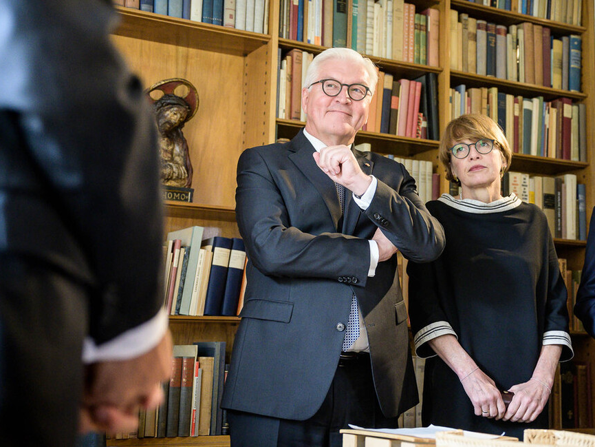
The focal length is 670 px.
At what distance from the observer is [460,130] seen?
7.64 ft

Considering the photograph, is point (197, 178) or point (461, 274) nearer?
point (461, 274)

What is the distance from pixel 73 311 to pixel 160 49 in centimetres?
256

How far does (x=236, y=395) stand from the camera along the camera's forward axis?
1.75 meters

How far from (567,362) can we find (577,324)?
0.63ft

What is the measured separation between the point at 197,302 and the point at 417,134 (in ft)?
4.34

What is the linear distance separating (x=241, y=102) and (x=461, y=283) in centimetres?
142

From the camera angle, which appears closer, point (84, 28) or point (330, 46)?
point (84, 28)

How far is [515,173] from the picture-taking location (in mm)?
3387

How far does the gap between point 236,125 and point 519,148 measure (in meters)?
1.44

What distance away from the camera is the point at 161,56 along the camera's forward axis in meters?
2.94

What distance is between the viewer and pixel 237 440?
175 centimetres

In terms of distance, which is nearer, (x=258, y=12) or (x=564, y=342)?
(x=564, y=342)

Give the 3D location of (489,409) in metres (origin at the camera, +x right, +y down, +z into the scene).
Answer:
(0.57, 0.55, 1.99)

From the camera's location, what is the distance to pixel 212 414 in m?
2.54

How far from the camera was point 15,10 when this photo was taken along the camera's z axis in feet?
1.81

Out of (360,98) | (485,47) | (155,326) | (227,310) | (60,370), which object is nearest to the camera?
(60,370)

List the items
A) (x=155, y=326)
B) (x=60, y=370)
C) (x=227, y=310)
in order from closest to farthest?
(x=60, y=370) < (x=155, y=326) < (x=227, y=310)

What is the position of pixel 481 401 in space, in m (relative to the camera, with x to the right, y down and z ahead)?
(0.54, 0.53, 1.99)

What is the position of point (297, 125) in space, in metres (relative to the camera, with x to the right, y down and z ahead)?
(0.00, -0.42, 2.87)

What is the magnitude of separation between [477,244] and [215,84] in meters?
1.46

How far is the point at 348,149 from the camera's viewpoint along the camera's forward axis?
5.78 feet

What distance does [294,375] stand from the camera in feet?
5.65
